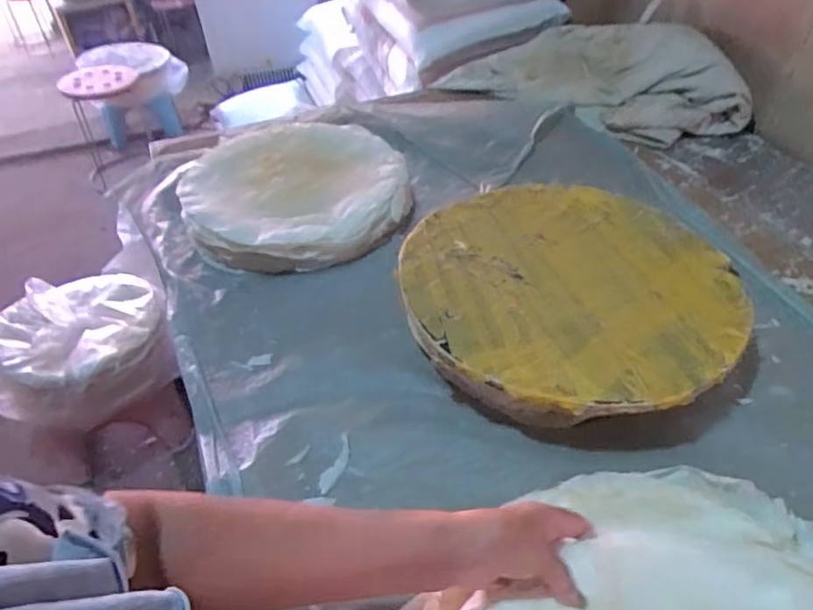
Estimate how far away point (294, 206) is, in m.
0.98
